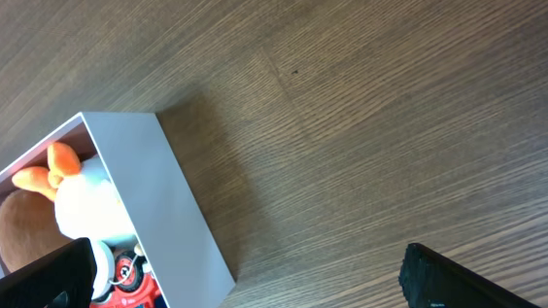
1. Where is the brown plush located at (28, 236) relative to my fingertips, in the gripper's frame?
0.209m left; 0.131m down; 0.151m forward.
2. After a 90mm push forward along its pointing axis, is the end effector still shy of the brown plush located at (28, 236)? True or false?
True.
